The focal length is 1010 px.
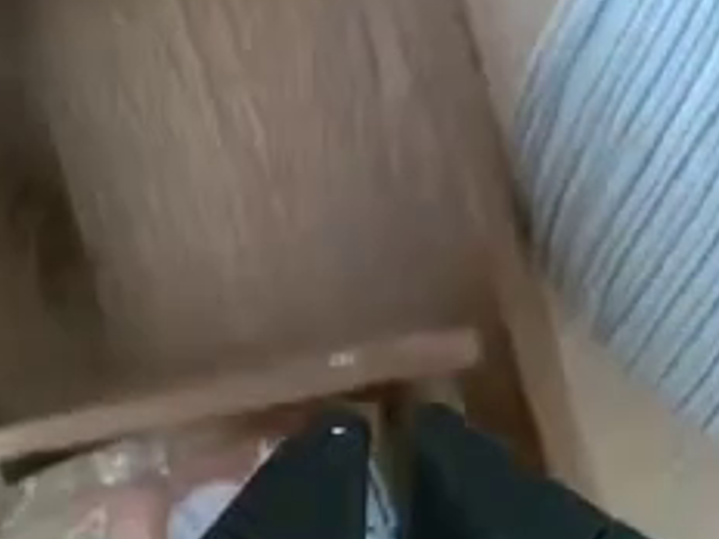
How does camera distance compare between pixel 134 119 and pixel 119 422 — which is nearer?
pixel 119 422

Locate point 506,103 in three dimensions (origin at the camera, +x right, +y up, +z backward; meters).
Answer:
(0.021, 0.025, -0.151)

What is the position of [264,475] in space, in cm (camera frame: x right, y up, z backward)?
(-0.8, -1.7, -8.5)

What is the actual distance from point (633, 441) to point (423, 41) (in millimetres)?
73

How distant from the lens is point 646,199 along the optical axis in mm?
148

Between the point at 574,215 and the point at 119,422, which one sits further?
the point at 574,215

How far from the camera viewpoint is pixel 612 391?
0.504 ft

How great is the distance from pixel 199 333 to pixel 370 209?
34 mm

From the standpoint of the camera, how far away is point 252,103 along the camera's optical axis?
15.7 centimetres

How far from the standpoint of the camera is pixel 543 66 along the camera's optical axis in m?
0.149

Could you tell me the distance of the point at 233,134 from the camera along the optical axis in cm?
15.8

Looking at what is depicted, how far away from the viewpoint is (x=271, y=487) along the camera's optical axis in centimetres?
8.3

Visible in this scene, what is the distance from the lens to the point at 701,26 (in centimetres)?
14.3

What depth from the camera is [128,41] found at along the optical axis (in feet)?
0.520

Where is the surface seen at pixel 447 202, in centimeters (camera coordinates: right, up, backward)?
(1.0, 0.8, -11.5)

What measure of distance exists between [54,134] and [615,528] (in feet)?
0.383

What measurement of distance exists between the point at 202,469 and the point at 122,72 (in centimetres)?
7.6

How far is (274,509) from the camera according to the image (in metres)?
0.078

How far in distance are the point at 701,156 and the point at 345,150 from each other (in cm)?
5.1

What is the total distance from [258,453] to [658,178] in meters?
0.073
